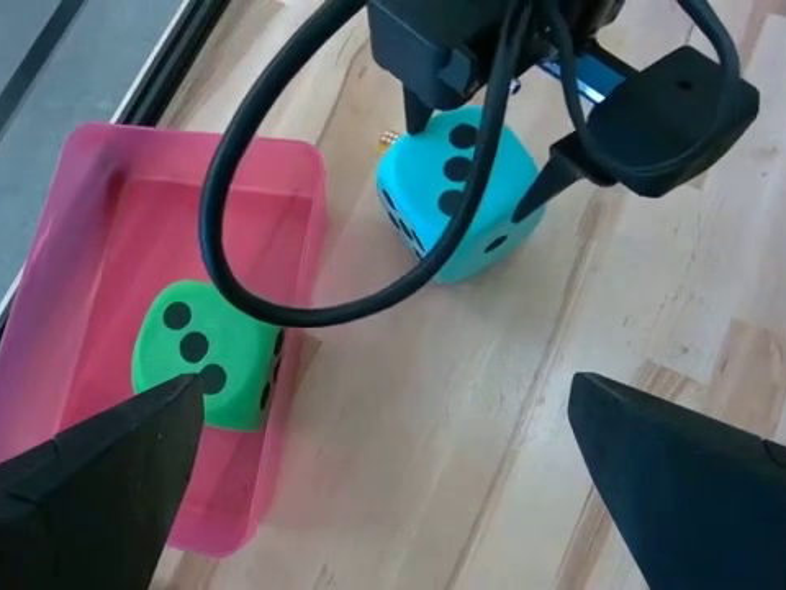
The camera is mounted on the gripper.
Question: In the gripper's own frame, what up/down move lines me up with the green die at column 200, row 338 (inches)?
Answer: The gripper should go 2.7 inches down.

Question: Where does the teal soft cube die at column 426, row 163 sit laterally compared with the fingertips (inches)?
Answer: Best guess: 1.6 inches to the right.

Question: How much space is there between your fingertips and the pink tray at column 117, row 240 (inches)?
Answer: About 14.4 inches from the pink tray.

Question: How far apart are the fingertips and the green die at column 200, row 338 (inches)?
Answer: Distance is 8.4 inches.

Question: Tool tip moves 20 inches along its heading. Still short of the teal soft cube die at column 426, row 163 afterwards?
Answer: no

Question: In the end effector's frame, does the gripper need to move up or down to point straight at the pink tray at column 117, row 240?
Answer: It's down.

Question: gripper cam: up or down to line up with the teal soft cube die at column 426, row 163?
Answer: Up, as the camera sees it.

